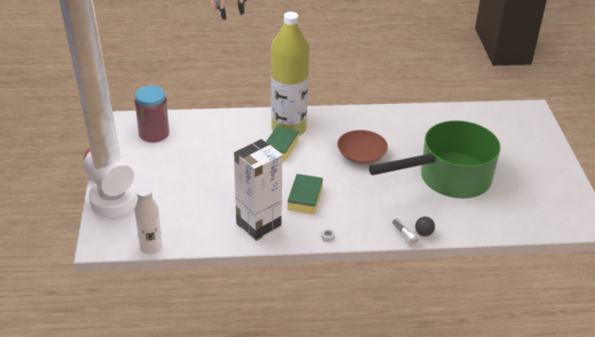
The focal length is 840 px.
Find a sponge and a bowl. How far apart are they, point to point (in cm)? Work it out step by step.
Sponge: at (305, 194), depth ~ 182.8 cm
Bowl: at (362, 146), depth ~ 200.8 cm
Gap across the image ~ 17.6 cm
Depth gap = 200.8 - 182.8 = 18.0 cm
Total distance = sqrt(gap across the image**2 + depth gap**2) = sqrt(17.6**2 + 18.0**2) = 25.2 cm
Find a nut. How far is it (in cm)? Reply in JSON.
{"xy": [328, 233], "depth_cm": 177.0}
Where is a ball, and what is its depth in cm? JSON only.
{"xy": [424, 226], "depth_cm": 175.0}
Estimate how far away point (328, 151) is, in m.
1.997
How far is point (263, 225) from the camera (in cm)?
174.3
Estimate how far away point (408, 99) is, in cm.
373.7
